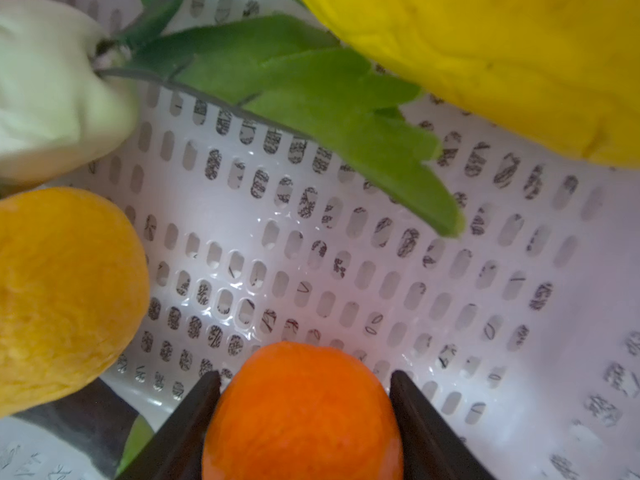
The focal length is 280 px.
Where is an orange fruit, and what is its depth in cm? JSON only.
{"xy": [303, 424], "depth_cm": 6.8}
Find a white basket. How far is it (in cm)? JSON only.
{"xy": [541, 321], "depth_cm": 10.1}
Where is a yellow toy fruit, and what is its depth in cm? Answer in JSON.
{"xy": [31, 280], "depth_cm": 6.7}
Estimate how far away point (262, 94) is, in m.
0.07
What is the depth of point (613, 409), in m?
0.08
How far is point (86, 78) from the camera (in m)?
0.08
